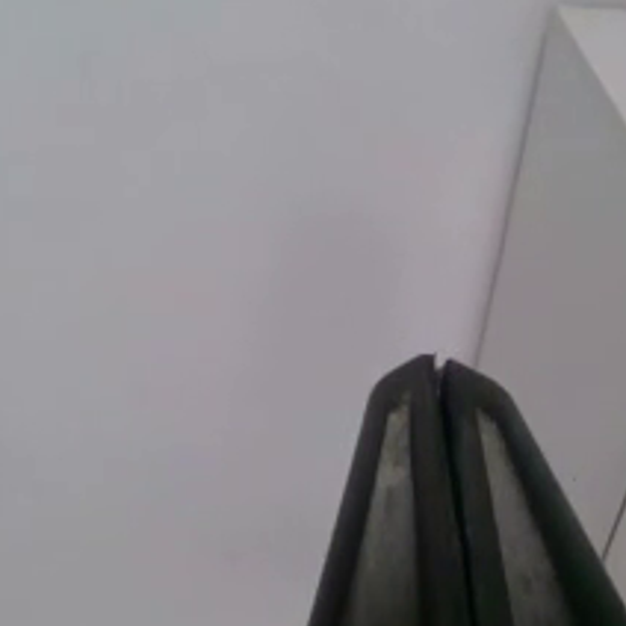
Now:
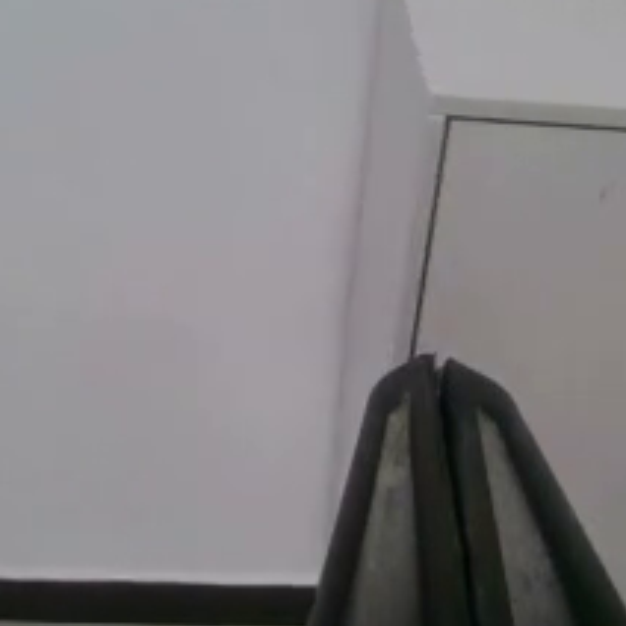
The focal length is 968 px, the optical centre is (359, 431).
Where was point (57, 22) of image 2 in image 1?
[159, 98]
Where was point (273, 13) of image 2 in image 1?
[405, 87]
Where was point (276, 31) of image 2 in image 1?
[407, 107]
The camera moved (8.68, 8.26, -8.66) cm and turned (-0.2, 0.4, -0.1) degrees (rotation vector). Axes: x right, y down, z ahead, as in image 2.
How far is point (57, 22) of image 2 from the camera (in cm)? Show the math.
Same point in image 1: (159, 98)
Lens distortion: small
Without the rotation = (159, 98) rotated by (0.2, -0.4, 0.1) degrees = (152, 93)
Disparity in x = 152 - 57 = 95 px
Pixels from centre = 152 - 359 = -207 px
Depth = (focal length * move right - pixels from centre * move ahead) / disparity = (968 * 8.68 - (-207) * (-8.66)) / 95 = (8402.24 - 1792.62) / 95 = 6609.62 / 95 = 69.6 cm
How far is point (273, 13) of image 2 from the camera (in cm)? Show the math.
Same point in image 1: (405, 87)
Lens distortion: small
Without the rotation = (405, 87) rotated by (0.2, -0.4, 0.1) degrees = (399, 83)
Disparity in x = 399 - 273 = 126 px
Pixels from centre = 399 - 359 = 40 px
Depth = (focal length * move right - pixels from centre * move ahead) / disparity = (968 * 8.68 - 40 * (-8.66)) / 126 = (8402.24 - (-346.4)) / 126 = 8748.64 / 126 = 69.4 cm
